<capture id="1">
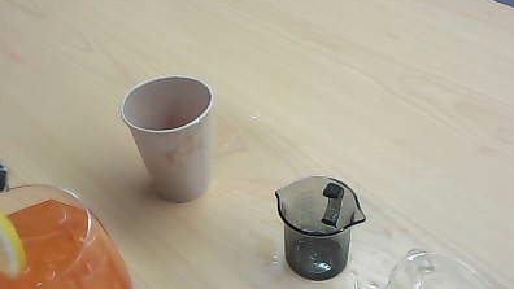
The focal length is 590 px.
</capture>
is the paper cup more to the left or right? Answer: Left.
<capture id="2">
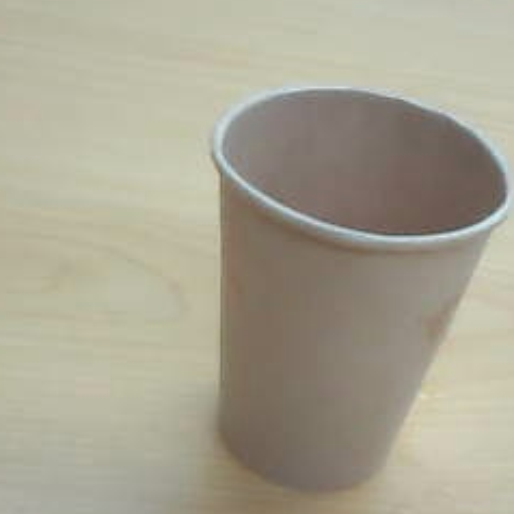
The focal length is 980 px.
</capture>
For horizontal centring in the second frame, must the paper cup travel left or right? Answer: Left.
